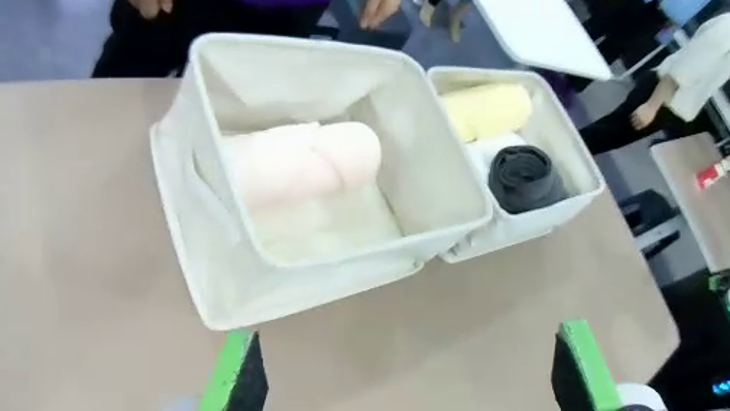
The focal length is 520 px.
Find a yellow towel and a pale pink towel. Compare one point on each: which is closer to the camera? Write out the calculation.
Yellow towel: at (486, 110), depth ≈ 73.9 cm
Pale pink towel: at (281, 165), depth ≈ 48.1 cm
Comparison: 48.1 < 73.9
Closer: pale pink towel
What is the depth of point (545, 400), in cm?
64.0
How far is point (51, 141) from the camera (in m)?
0.41
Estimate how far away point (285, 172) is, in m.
0.48
